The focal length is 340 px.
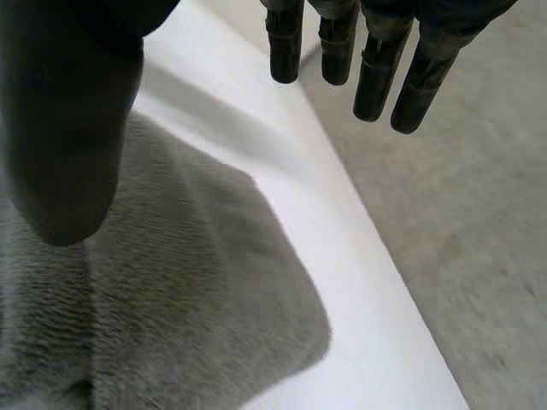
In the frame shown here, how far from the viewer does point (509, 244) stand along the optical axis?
0.53 metres

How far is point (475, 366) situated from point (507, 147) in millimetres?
363

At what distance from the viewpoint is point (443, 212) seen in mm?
607

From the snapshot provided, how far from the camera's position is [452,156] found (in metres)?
0.61

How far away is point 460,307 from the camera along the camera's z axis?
1.838ft

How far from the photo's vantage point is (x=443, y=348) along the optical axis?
56.5 cm

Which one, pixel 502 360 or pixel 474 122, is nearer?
pixel 502 360

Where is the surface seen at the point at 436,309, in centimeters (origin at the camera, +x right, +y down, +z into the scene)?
(29.0, 18.8, 58.4)

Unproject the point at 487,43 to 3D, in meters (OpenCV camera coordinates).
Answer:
(0.398, -0.290, 0.610)

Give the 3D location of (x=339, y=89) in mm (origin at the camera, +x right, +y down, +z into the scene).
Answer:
(168, -273, 813)

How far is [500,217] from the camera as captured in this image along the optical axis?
0.55 metres

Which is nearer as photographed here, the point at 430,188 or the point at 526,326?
the point at 526,326

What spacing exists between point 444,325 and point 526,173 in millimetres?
282

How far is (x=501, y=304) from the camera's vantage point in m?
0.53

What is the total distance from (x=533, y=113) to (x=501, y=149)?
0.07 meters

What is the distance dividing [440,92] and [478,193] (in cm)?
21.3

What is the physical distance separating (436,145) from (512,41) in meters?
0.21

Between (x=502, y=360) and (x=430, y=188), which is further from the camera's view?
(x=430, y=188)

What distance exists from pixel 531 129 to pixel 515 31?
18.6 cm

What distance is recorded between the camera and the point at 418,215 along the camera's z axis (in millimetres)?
636

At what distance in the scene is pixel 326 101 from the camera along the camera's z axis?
32.82 inches
